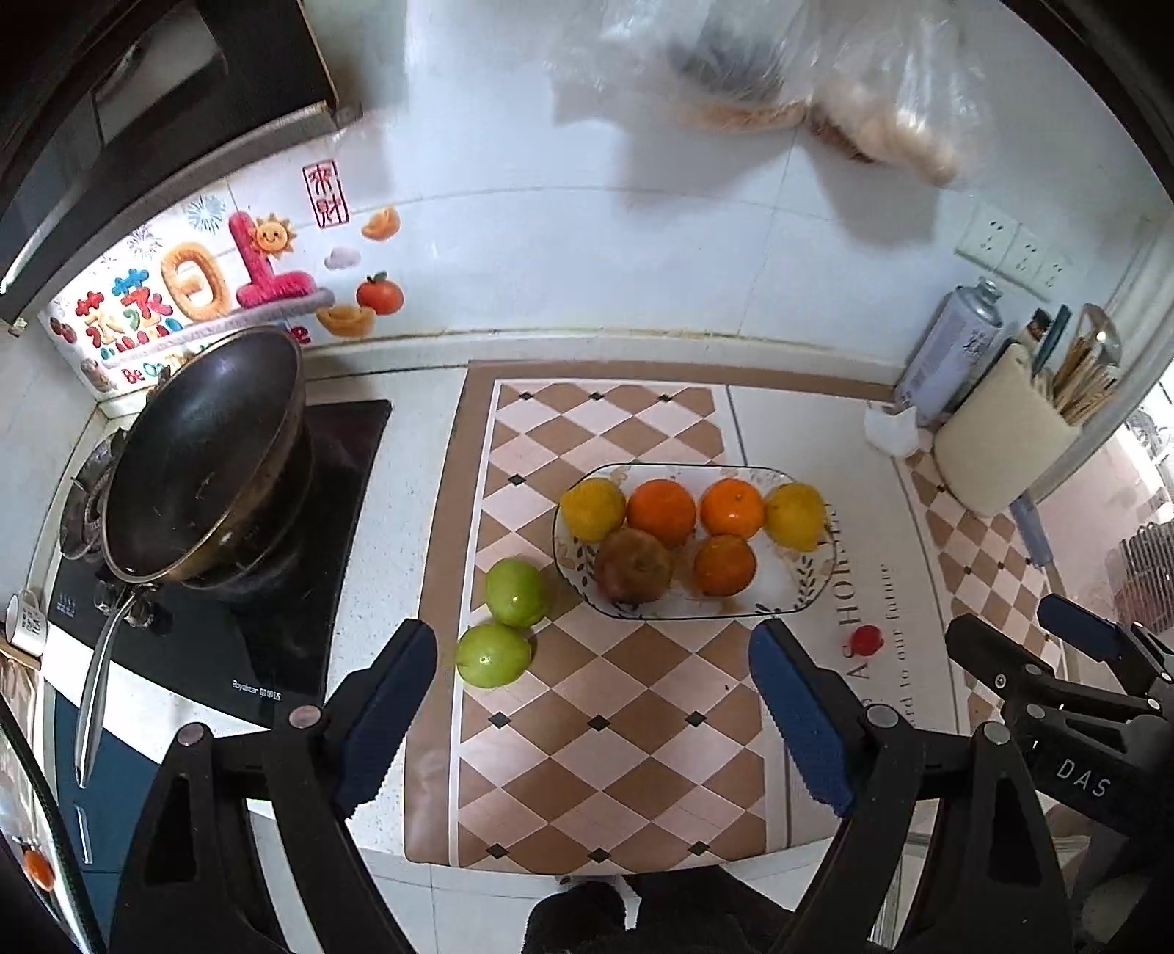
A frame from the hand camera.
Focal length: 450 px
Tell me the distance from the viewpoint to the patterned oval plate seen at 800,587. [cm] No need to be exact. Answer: Roughly 39 centimeters.
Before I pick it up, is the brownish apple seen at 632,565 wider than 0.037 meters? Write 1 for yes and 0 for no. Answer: 1
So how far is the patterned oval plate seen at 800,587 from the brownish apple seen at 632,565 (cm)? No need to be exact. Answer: Roughly 17 centimeters.
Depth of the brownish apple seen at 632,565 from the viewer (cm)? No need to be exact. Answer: Roughly 35 centimeters.
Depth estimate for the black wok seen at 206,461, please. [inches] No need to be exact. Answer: Roughly 15 inches.
